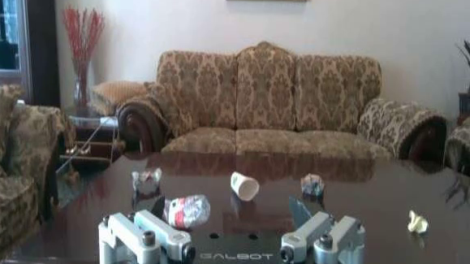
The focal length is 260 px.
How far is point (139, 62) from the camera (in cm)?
273.9
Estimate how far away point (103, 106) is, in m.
2.24
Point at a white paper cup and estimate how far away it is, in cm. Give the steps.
Pixel: (246, 186)
Edge pixels: (231, 183), (256, 193)
Span in the image = √((256 − 231)² + (193 − 183)²) = 27 px
Real span ≈ 10.0 cm
Depth = focal length × real span / span in the image = 260 × 10.0 / 27 = 96.3 cm
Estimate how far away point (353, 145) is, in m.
1.86
